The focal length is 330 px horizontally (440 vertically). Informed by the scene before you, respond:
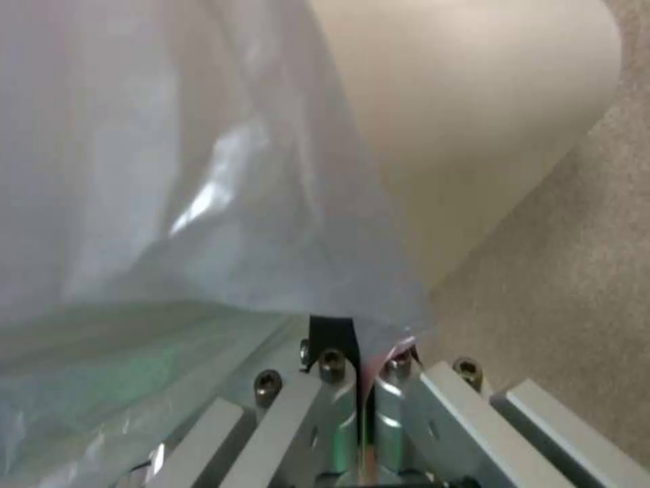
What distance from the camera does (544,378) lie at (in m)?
0.335
